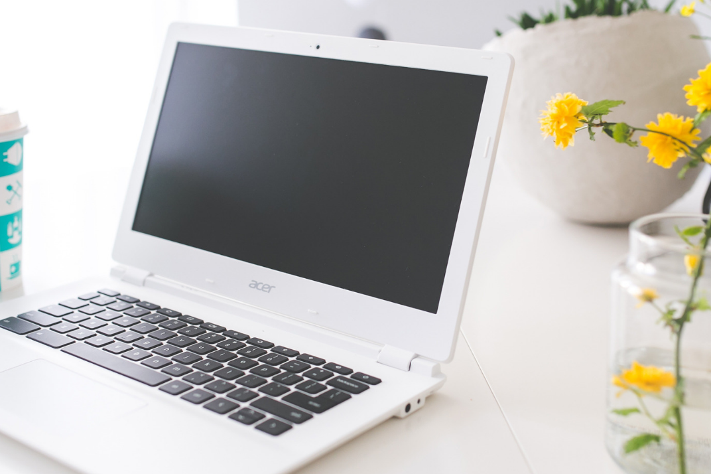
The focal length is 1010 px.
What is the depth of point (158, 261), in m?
0.866
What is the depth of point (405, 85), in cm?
75.1
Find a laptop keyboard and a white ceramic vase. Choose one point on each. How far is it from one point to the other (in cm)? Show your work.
Laptop keyboard: pixel (194, 359), depth ≈ 71.4 cm
White ceramic vase: pixel (594, 76), depth ≈ 95.5 cm
Offset in the image plane ≈ 41.6 cm
Depth offset = 95.5 − 71.4 = 24.1 cm
Distance = √(offset in the image plane² + depth offset²) = √(41.6² + 24.1²) = 48.1 cm
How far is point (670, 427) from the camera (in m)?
0.571
